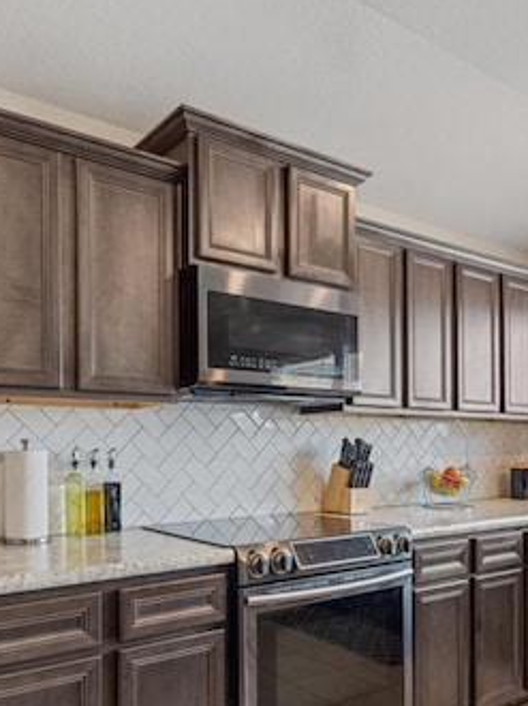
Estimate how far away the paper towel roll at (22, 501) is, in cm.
227.0
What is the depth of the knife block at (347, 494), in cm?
323.6
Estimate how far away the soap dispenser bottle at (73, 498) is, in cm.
250.8
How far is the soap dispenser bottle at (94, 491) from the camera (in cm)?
255.9
